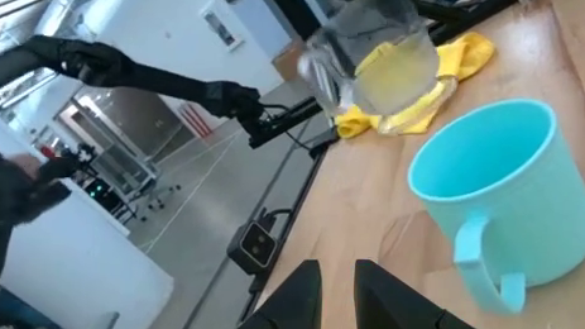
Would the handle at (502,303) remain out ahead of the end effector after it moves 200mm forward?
no
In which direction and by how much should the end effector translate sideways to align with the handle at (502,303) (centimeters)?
right 9.6
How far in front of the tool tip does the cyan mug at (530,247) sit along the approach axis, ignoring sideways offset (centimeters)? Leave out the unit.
10.7
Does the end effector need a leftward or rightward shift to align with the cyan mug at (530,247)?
right
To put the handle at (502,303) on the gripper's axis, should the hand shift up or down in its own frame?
down
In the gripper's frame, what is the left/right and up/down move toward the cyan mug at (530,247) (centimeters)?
right 11.4, then down 4.5
